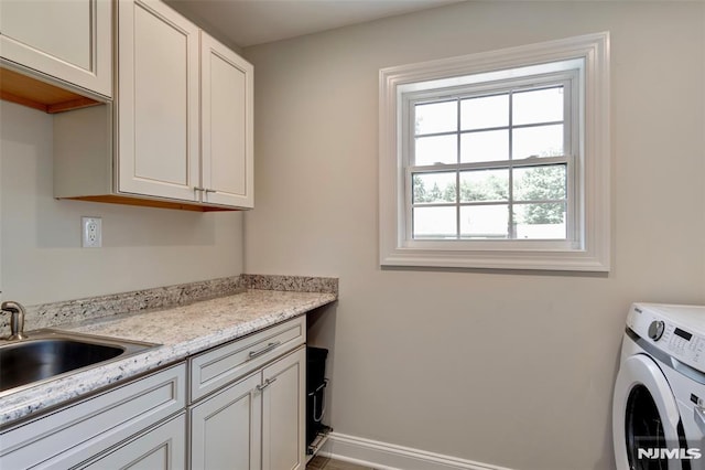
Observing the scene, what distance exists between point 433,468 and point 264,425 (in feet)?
3.22

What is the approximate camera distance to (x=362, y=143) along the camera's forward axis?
204 cm

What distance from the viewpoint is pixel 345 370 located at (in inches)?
82.0

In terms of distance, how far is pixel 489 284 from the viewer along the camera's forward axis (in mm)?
1801

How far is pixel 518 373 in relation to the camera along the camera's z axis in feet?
5.77

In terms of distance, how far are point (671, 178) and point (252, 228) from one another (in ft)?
7.18

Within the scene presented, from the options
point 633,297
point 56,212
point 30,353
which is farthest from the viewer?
point 633,297

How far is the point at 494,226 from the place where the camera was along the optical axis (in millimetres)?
1892

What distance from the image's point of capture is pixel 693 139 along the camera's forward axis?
1516 millimetres

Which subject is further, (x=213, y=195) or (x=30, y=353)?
(x=213, y=195)

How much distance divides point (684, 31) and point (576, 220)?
90 cm

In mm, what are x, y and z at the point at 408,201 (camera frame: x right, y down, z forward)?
(324, -195, 2055)

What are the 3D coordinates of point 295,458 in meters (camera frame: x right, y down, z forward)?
(-0.28, 1.10, 1.74)

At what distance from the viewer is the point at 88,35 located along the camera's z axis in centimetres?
116

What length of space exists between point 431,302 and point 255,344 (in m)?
0.95

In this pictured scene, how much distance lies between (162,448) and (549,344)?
165cm

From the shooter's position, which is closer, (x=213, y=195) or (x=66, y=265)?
(x=66, y=265)

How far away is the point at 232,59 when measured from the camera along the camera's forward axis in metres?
1.78

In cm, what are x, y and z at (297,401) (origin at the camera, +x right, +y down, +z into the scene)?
(-27, 82, 175)

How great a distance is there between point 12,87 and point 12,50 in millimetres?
250

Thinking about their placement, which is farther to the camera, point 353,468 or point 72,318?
point 353,468

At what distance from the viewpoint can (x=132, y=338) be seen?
114 cm

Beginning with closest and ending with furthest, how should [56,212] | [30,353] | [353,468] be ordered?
[30,353]
[56,212]
[353,468]
